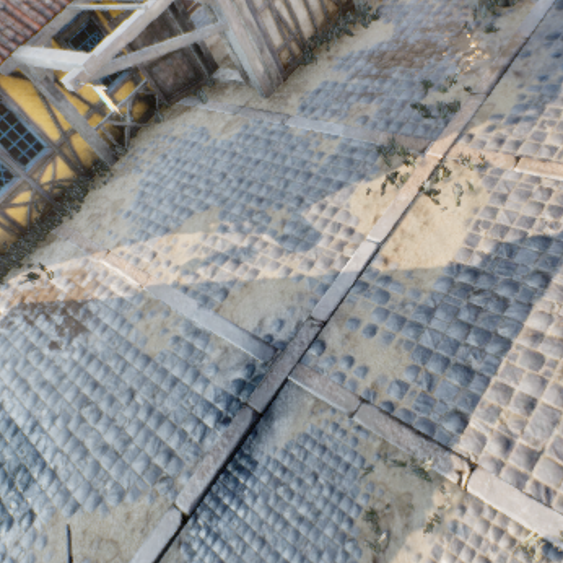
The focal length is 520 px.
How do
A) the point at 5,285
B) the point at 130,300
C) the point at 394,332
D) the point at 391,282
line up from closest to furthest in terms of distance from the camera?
the point at 394,332 → the point at 391,282 → the point at 130,300 → the point at 5,285

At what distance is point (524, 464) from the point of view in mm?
5091

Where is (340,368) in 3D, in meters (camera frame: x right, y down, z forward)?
(0.76, 1.08, 6.54)

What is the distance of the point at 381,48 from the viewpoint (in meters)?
10.2

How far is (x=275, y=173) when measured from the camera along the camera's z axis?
365 inches

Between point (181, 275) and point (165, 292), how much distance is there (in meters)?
0.38

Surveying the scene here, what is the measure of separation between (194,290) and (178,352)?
3.61 ft

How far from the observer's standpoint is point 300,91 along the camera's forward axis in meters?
10.5

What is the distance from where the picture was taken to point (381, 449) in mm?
5792

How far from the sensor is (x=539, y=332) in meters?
5.74

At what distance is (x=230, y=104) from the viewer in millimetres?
11260

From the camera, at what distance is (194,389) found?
24.0 feet

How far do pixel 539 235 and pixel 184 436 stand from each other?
524 cm

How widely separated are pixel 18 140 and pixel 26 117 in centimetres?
48

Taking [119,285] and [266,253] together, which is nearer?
[266,253]

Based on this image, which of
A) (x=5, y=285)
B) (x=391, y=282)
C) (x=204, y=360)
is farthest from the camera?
(x=5, y=285)

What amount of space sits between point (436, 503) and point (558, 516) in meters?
1.11

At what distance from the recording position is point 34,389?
28.4ft

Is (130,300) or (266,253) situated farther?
(130,300)

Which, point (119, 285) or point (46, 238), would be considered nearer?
point (119, 285)

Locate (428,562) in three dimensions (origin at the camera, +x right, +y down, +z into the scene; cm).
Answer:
(142, 268, 501)

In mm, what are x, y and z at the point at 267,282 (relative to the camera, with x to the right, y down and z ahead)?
(-194, 3, 7876)

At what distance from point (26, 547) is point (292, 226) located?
5.71m
